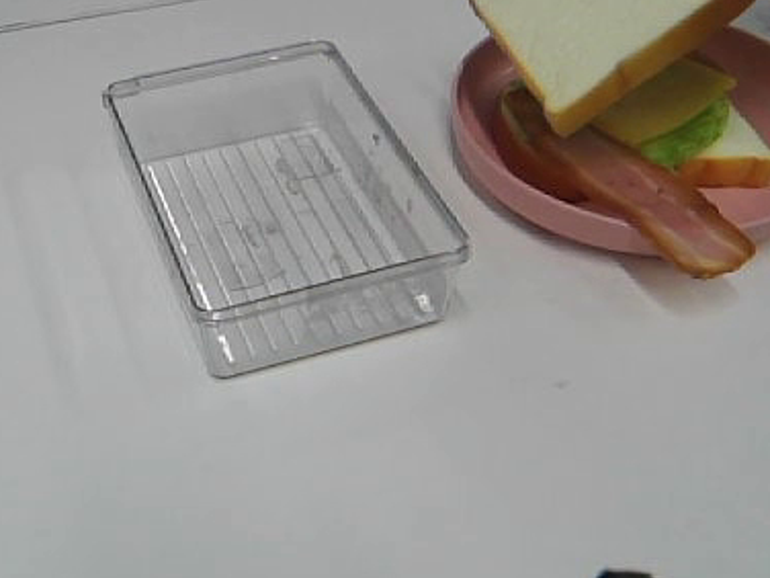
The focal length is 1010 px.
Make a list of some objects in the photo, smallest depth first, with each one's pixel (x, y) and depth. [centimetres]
- bacon strip: [682, 224]; 48.7 cm
- green lettuce: [672, 148]; 53.8 cm
- yellow cheese slice: [680, 91]; 55.0 cm

